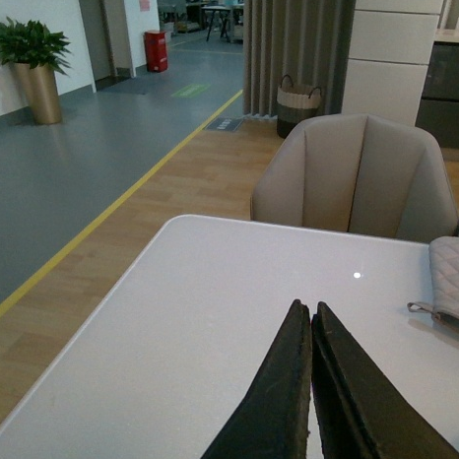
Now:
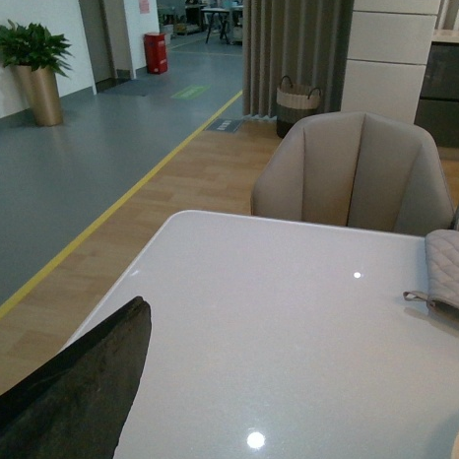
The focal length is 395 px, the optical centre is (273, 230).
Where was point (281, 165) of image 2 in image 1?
[281, 169]
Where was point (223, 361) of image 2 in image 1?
[220, 377]
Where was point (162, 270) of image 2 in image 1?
[158, 278]
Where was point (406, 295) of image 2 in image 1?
[410, 306]
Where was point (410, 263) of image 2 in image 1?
[413, 271]
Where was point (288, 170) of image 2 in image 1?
[288, 174]
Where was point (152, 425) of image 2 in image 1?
[145, 445]
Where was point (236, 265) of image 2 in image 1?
[235, 273]
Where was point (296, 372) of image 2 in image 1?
hidden
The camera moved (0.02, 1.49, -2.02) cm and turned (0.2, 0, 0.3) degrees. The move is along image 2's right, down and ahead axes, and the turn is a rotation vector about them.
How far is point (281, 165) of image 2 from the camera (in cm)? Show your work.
Same point in image 1: (281, 169)
Lens distortion: small
Corrected for the turn = (281, 169) rotated by (-0.2, 0, -0.3) degrees = (281, 170)
Disparity in y = 170 - 165 = 5 px, too small to triangulate
Estimated depth: about 89.0 cm
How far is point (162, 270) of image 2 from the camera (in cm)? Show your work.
Same point in image 1: (158, 278)
Lens distortion: small
Corrected for the turn = (158, 278) rotated by (-0.2, 0, -0.3) degrees = (158, 280)
Disparity in y = 280 - 270 = 10 px
Pixels from centre = 280 - 230 = 50 px
Depth = (focal length * move down - pixels from centre * move ahead) / disparity = (395 * 1.49 - 50 * (-2.02)) / 10 = (588.55 - (-101)) / 10 = 689.55 / 10 = 69.0 cm
